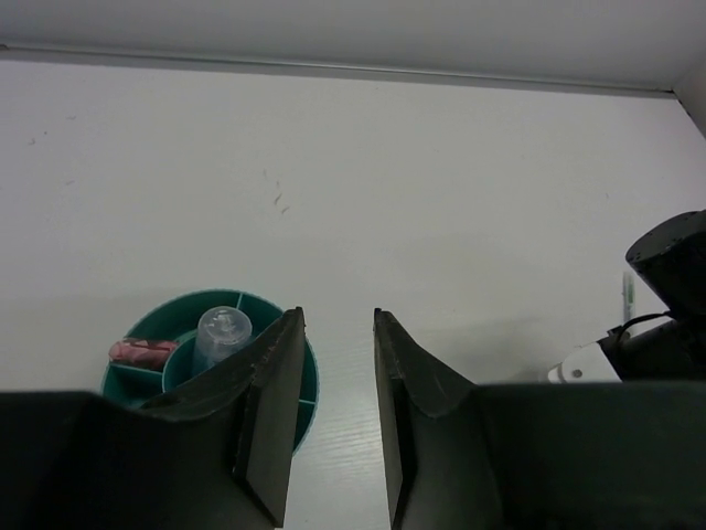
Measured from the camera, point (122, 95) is 0.522 meters away.
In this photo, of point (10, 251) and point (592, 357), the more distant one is point (10, 251).
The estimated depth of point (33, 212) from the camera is 0.430 meters.
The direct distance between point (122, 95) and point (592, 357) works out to 0.577 meters.
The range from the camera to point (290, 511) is 0.354 meters.
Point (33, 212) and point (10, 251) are 0.046 meters apart.
